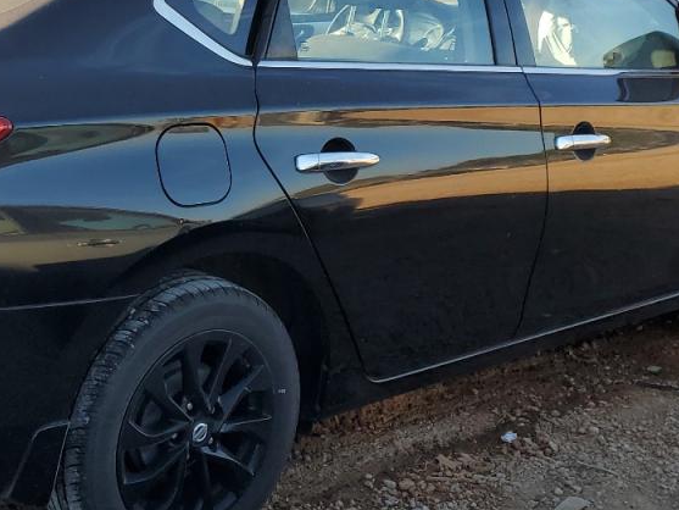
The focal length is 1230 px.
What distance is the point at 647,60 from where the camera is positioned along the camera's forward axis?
4.26 meters

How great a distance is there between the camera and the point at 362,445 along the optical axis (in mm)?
3918

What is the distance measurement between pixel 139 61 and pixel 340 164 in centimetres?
61

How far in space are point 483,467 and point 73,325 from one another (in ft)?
5.52

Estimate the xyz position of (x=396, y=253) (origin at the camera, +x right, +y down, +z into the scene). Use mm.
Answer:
(149, -6, 3323)

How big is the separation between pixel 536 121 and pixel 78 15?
1.51 meters

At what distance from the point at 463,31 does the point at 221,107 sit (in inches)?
40.1

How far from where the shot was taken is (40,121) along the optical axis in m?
2.53

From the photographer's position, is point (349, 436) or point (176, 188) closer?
point (176, 188)

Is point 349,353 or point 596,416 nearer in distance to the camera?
point 349,353

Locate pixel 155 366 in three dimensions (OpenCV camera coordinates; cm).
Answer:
(-42, 26, 281)

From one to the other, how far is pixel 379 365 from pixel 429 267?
30 cm

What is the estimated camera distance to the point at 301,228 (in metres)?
3.03

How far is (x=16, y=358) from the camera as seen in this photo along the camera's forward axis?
2.56 meters

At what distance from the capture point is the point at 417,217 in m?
3.34

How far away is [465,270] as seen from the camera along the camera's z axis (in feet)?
11.7

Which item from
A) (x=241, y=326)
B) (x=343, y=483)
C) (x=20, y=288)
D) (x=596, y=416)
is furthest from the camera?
(x=596, y=416)

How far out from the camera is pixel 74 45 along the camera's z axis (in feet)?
8.73

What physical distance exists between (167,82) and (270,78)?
31 cm

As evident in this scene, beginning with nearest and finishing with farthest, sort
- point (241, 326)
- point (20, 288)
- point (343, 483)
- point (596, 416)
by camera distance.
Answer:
point (20, 288) < point (241, 326) < point (343, 483) < point (596, 416)

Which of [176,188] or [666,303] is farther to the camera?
[666,303]

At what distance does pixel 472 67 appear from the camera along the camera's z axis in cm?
355

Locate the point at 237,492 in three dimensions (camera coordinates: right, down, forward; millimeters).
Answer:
(-261, 601, 3144)
